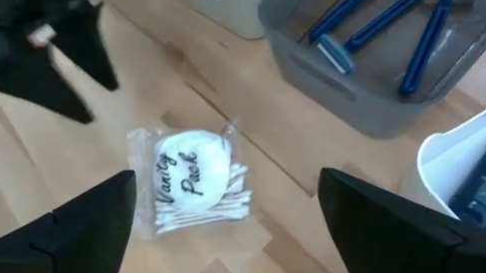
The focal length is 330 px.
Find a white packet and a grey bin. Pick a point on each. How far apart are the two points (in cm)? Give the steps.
White packet: pixel (191, 170), depth: about 27.1 cm
Grey bin: pixel (356, 94), depth: about 21.4 cm
Gap across the image: about 12.4 cm
Depth gap = 27.1 - 21.4 = 5.7 cm
Straight-line distance = sqrt(gap across the image^2 + depth gap^2) = sqrt(12.4^2 + 5.7^2) = 13.6 cm
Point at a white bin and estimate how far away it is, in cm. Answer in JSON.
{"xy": [227, 3], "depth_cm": 28.3}
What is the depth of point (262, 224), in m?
0.267
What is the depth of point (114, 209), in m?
0.085
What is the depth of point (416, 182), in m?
0.193
